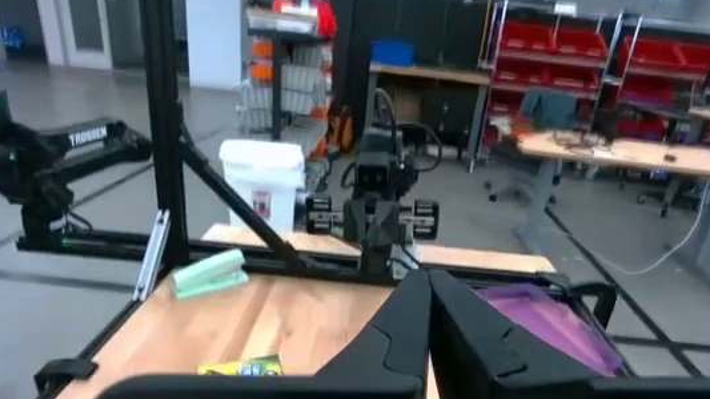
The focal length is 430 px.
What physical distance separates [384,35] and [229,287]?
410.4cm

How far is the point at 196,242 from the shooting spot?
0.825 metres

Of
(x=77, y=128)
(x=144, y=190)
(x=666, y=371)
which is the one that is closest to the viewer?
(x=77, y=128)

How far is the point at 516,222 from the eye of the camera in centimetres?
326.0

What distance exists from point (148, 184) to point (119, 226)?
0.750 m

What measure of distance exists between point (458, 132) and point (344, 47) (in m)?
1.464

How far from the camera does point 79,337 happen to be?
1.742 m

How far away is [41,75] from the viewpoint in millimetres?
5433

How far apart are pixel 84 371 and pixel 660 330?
8.216ft

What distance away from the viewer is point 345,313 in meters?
0.691

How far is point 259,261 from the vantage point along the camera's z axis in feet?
2.588

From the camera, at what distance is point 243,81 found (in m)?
2.724

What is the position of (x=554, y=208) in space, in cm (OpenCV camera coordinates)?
(174.8, 7.6, 364.8)

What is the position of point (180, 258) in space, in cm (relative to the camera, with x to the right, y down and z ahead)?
(-30.8, 10.6, 78.0)

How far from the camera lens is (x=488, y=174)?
437.8 cm

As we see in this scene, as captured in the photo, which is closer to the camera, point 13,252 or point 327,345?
point 327,345

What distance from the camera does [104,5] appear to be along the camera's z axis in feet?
18.661

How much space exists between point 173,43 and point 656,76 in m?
4.842

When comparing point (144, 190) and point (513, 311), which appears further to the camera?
point (144, 190)

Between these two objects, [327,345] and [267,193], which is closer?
[327,345]

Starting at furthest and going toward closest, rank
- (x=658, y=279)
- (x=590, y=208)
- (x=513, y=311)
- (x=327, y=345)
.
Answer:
(x=590, y=208)
(x=658, y=279)
(x=513, y=311)
(x=327, y=345)

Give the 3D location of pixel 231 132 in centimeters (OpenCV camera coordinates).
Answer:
(-125.9, -68.5, 452.0)

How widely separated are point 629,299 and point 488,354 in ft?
9.254
